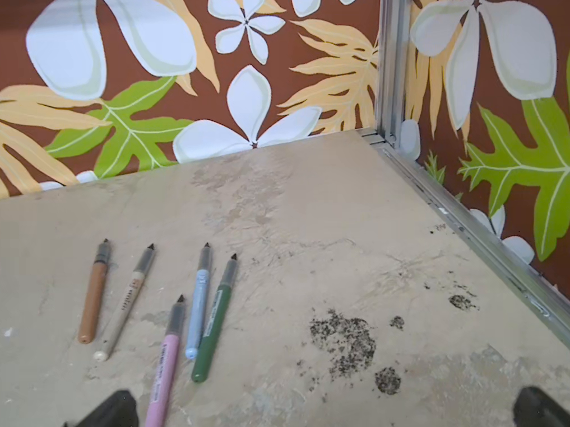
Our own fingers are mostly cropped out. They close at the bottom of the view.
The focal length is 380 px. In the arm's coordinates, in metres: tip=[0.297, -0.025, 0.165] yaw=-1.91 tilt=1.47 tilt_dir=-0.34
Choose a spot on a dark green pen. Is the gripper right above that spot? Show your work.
Dark green pen: at (209, 339)
Where the gripper would land: below the picture
Gap right in the picture ≈ -0.090 m
Gap up in the picture ≈ 0.135 m
Picture right, in the arm's axes = (cos(yaw), sin(yaw)) = (cos(-1.91), sin(-1.91)) = (-0.333, -0.943)
Picture up, in the arm's axes = (-sin(yaw), cos(yaw)) = (0.943, -0.333)
Move = gap right × picture right + gap up × picture up = -0.090 × (-0.333, -0.943) + 0.135 × (0.943, -0.333) = (0.157, 0.040) m
Goal = tip + move = (0.297, -0.025) + (0.157, 0.040) = (0.454, 0.015) m
Length of the move = √(0.157² + 0.040²) = 0.162 m
Lined up (within 0.02 m)? 0.162 ≥ 0.02, so no
